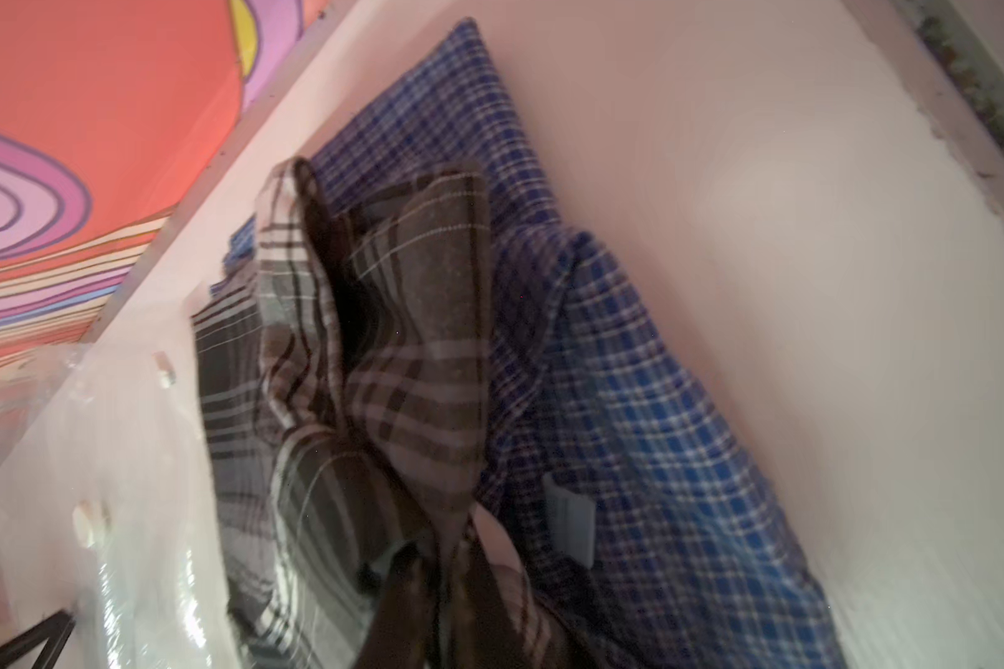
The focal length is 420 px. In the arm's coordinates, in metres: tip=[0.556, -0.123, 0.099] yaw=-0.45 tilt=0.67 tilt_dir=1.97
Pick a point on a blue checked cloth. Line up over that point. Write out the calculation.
Blue checked cloth: at (665, 610)
Spot straight below the gripper: (554, 422)
Error right in the picture ≈ 0.043 m
Error up in the picture ≈ -0.034 m
Picture right, in the arm's axes = (cos(yaw), sin(yaw)) = (cos(-0.45), sin(-0.45)) = (0.900, -0.435)
Picture up, in the arm's axes = (-sin(yaw), cos(yaw)) = (0.435, 0.900)
Move = error right × picture right + error up × picture up = 0.043 × (0.900, -0.435) + (-0.034) × (0.435, 0.900) = (0.024, -0.049) m
New position = tip + move = (0.556, -0.123) + (0.024, -0.049) = (0.580, -0.172) m
Distance to move = √(0.024² + (-0.049)²) = 0.055 m
Lined up to begin with (within 0.02 m)? 0.055 ≥ 0.02, so no
